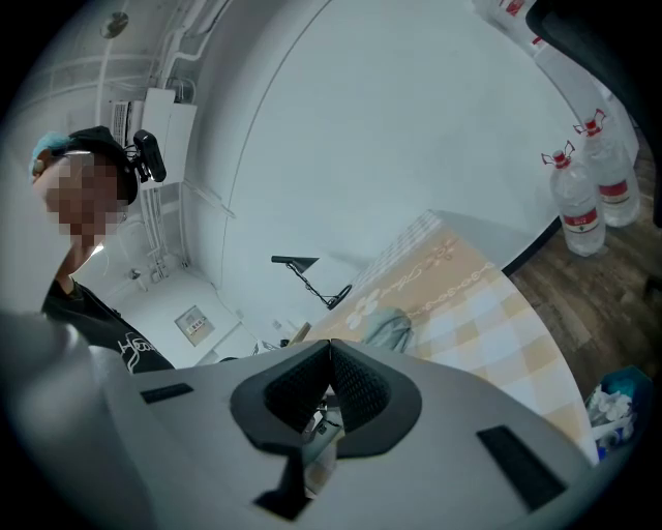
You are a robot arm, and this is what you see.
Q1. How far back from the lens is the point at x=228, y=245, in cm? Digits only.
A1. 157.0

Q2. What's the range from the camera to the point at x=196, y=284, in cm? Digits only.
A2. 206.7

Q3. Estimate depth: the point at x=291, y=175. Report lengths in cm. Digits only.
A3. 95.9

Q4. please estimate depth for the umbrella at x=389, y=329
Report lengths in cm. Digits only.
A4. 24.1

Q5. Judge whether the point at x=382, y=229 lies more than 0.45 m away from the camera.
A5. yes

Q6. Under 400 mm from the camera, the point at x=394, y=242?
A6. no

